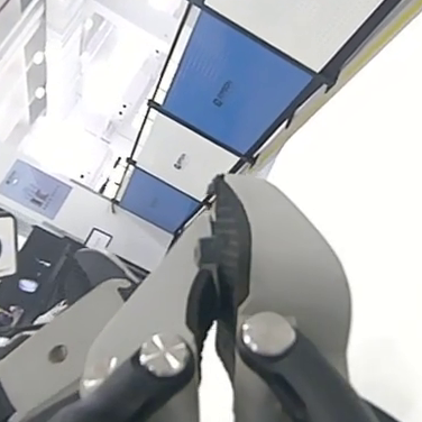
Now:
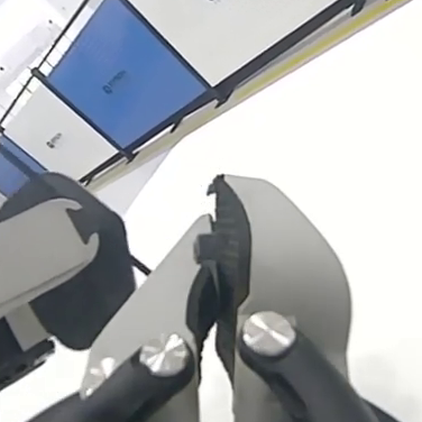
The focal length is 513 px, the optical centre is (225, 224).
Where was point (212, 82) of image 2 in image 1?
[317, 68]
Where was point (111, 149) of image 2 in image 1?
[233, 158]
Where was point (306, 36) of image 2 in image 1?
out of view
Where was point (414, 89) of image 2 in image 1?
out of view
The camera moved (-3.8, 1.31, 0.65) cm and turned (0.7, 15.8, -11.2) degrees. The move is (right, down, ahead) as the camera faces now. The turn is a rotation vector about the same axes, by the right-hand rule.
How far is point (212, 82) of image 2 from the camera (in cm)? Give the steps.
Same point in image 1: (317, 68)
Lens distortion: small
Corrected for the turn = (317, 68) rotated by (-0.7, -15.8, 11.2) degrees = (203, 84)
Disparity in x = 203 - 212 = -9 px, too small to triangulate
Depth by eye ≈ 319.2 cm
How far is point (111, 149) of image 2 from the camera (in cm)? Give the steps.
Same point in image 1: (233, 158)
Lens distortion: small
Corrected for the turn = (233, 158) rotated by (-0.7, -15.8, 11.2) degrees = (102, 151)
Disparity in x = 102 - 111 = -9 px, too small to triangulate
Depth by eye ≈ 403.6 cm
